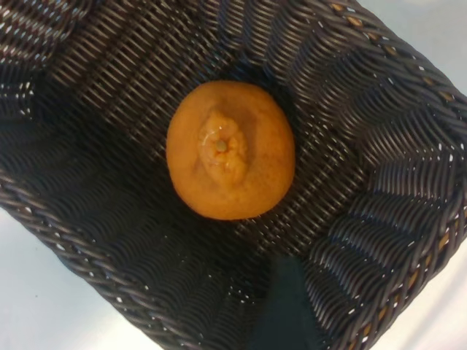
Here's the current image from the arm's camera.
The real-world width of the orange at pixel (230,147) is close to 3.8 inches.
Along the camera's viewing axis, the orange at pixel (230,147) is 9.5 inches out.
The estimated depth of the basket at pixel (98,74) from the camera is 12.6 inches.
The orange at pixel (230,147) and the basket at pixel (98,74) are 6.0 inches apart.
